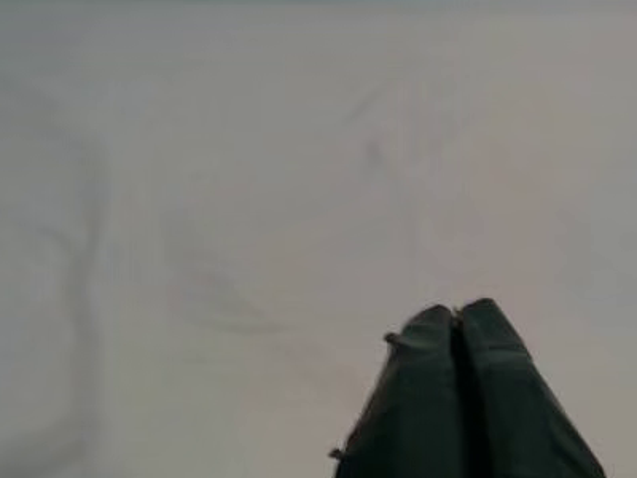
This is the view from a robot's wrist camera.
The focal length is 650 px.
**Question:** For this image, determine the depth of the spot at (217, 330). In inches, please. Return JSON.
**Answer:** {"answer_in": 18.4}

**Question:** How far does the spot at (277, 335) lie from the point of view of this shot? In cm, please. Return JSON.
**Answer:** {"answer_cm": 46.1}

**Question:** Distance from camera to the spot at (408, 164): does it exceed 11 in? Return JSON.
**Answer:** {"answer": true}

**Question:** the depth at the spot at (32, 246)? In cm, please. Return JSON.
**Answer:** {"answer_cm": 54.7}

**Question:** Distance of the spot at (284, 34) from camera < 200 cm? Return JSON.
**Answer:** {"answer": true}

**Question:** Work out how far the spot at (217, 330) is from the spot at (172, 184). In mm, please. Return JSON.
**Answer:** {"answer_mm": 180}

